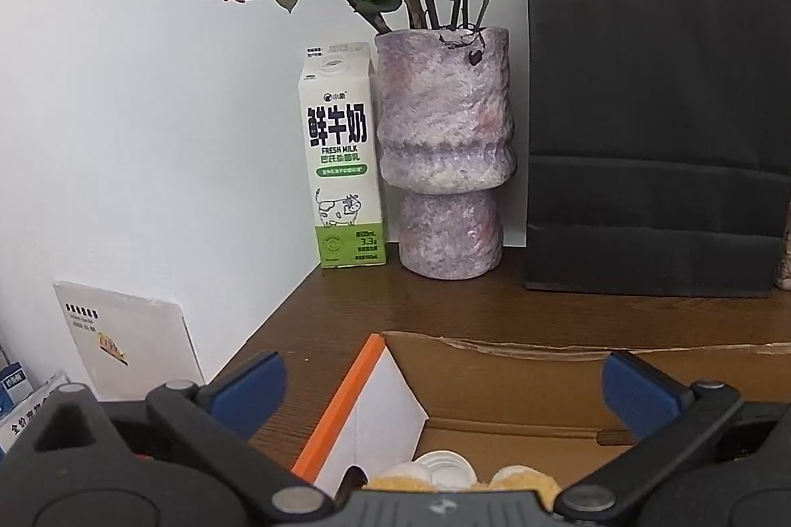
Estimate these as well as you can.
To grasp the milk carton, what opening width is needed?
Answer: 7.2 centimeters
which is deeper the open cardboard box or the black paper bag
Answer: the black paper bag
